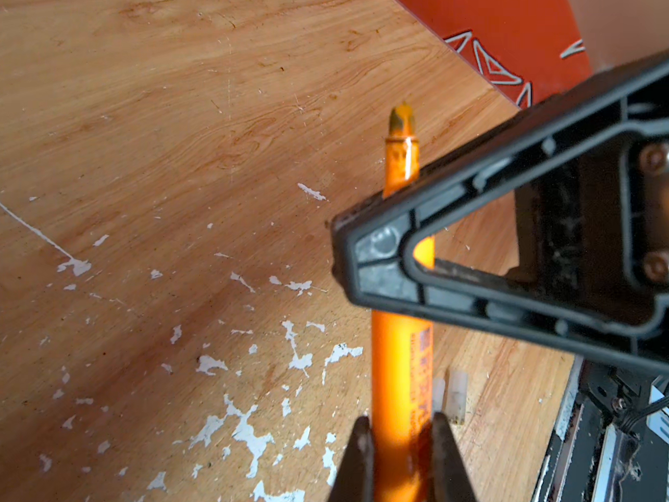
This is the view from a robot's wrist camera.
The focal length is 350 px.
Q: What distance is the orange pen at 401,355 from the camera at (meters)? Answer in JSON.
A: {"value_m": 0.080}
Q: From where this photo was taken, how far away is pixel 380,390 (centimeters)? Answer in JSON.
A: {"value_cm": 8.2}
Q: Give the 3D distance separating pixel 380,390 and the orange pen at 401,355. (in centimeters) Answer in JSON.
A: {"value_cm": 0.9}
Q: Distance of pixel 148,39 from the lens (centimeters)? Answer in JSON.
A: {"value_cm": 37.7}
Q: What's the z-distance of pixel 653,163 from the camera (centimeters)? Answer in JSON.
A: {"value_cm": 6.2}
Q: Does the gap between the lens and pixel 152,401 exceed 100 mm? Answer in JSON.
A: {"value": true}
